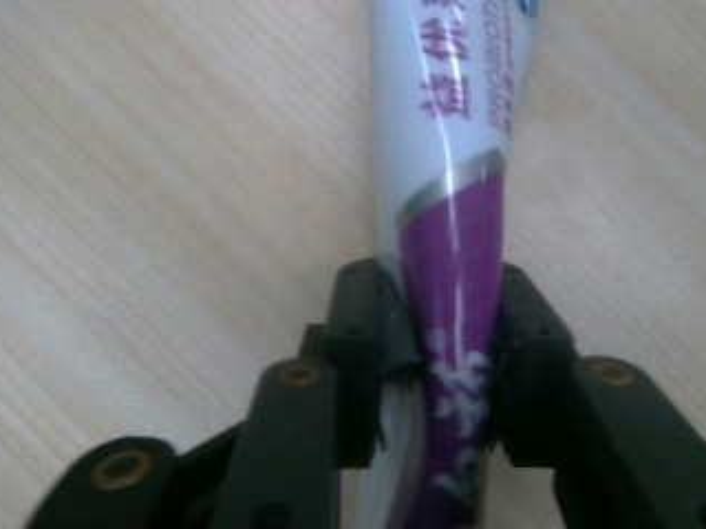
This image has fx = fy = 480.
**Which of these is closer to the viewer: the spot at pixel (281, 389) or the spot at pixel (594, 261)?**
Closer: the spot at pixel (281, 389)

**Is the spot at pixel (257, 239) farther from the camera than the spot at pixel (674, 459), or is it the other way around?**
The spot at pixel (257, 239) is further.

**How far apart, point to point, are the spot at pixel (674, 459) and the spot at pixel (182, 148)? Give it in centimeters. Roughly is fine.**
My estimate is 11 cm.

